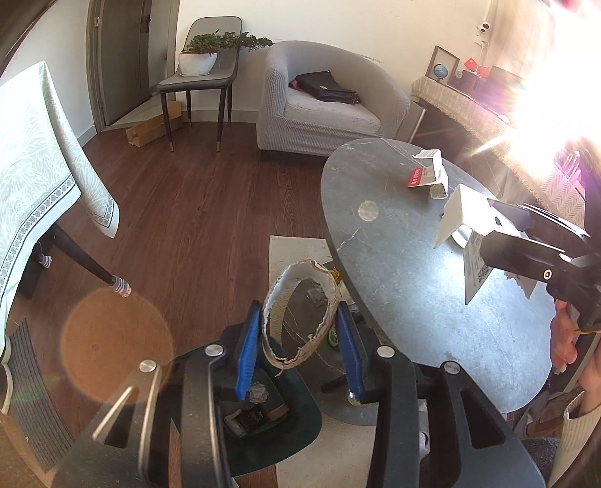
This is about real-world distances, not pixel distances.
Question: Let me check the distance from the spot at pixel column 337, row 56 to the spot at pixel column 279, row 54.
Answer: Roughly 503 mm

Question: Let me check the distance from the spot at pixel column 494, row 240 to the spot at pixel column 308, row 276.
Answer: Roughly 102 mm

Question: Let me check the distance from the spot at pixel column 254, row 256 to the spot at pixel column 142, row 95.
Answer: Roughly 2425 mm

